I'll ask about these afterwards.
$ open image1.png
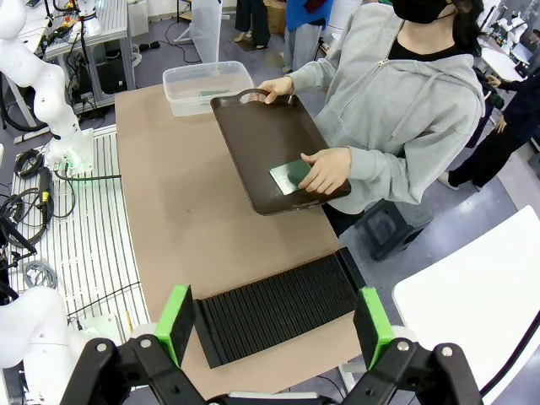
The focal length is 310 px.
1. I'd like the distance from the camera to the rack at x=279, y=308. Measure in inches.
30.3 inches
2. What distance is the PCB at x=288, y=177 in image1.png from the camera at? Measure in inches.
30.4 inches
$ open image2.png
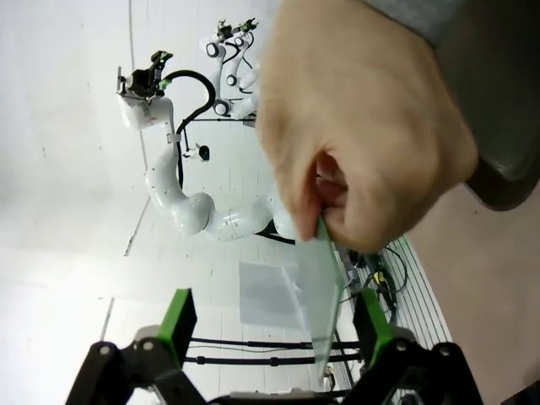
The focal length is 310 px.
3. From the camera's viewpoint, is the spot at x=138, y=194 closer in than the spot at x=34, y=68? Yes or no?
No
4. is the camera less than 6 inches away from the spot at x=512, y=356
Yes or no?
No
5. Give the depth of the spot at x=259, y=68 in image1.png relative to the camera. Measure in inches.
104.1 inches
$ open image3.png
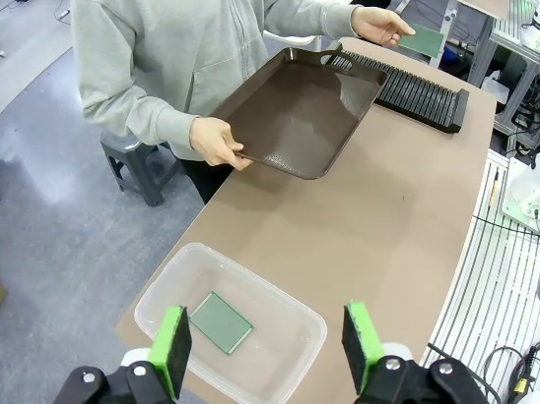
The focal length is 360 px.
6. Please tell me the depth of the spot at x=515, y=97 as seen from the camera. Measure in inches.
67.1 inches
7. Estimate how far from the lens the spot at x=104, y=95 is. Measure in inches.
25.4 inches
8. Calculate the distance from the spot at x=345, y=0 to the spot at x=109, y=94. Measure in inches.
43.5 inches
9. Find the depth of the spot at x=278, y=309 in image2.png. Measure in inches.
47.4 inches
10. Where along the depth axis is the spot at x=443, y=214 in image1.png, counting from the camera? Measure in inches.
87.4 inches
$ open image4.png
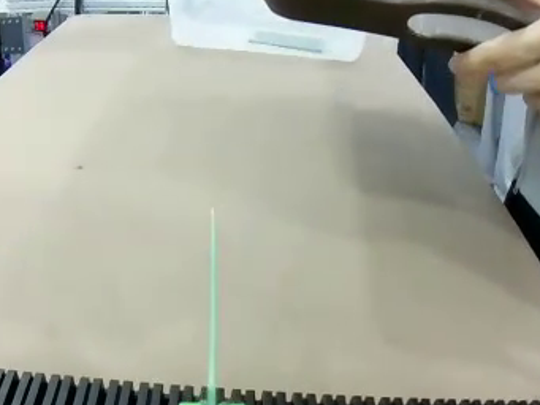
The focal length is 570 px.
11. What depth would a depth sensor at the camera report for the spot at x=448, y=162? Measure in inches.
23.4 inches
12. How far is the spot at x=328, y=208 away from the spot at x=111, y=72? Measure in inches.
16.2 inches
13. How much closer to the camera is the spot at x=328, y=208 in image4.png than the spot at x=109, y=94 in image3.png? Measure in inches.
6.4 inches
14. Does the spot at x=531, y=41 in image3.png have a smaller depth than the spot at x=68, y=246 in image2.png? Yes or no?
Yes
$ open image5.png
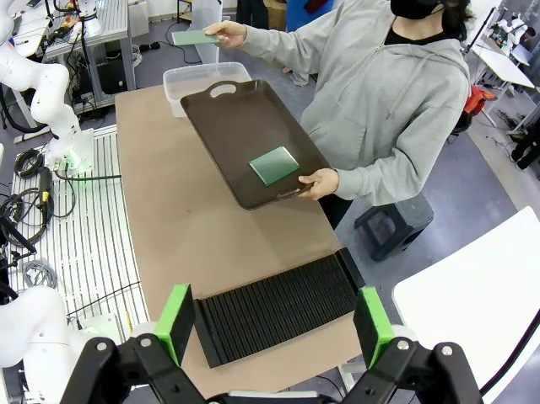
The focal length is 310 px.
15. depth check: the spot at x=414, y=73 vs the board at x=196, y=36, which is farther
The board at x=196, y=36
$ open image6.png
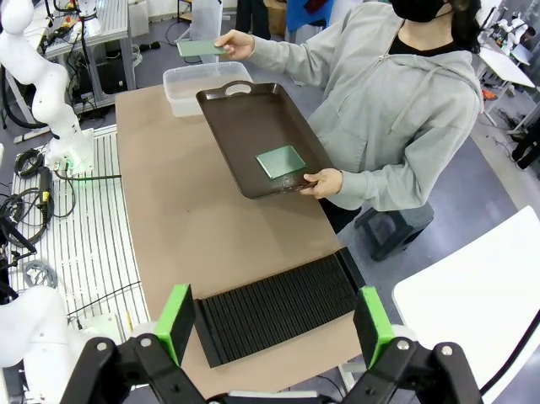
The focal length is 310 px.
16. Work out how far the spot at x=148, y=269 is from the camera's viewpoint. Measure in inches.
30.8 inches
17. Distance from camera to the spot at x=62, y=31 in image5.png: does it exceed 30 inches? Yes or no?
Yes
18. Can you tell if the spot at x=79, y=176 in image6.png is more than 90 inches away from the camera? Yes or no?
No
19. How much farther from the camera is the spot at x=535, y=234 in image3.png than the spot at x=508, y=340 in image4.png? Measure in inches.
21.1 inches
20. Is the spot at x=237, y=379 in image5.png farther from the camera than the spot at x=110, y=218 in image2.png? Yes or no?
No
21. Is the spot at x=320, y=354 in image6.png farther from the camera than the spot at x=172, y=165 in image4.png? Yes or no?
Yes
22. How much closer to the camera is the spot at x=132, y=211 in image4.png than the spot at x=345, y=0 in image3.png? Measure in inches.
33.4 inches
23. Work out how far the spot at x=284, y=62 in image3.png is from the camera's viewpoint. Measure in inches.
33.2 inches
